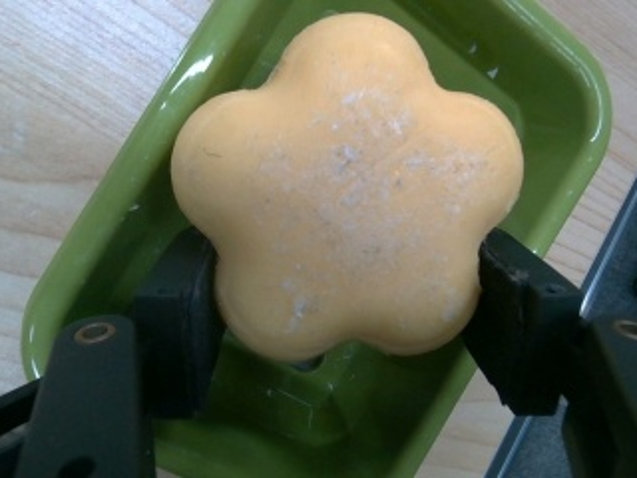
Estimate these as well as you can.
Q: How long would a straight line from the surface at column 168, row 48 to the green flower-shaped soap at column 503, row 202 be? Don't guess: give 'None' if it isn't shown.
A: None
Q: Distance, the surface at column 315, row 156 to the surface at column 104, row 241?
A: ~0.041 meters
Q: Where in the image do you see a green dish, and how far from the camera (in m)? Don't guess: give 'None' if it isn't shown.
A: column 140, row 188, 0.074 meters
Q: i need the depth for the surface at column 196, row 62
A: Estimated at 0.074 meters.
